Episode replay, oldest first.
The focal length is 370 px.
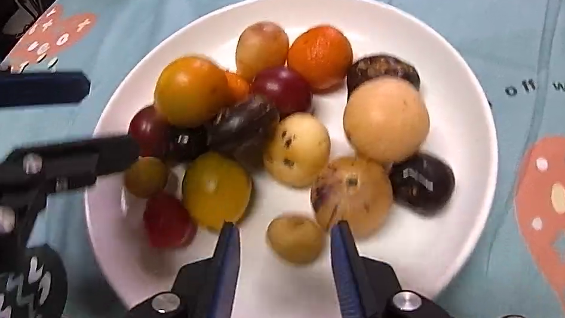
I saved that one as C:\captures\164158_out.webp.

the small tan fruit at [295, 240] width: 29 millimetres.
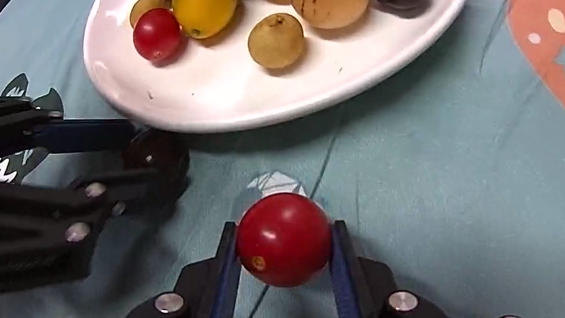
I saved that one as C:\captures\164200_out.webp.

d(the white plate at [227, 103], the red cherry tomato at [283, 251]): 101 millimetres.
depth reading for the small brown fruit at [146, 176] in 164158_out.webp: 208 millimetres.
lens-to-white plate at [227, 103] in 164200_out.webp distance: 184 millimetres.
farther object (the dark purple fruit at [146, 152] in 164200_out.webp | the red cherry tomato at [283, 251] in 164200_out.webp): The dark purple fruit.
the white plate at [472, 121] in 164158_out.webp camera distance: 192 millimetres.
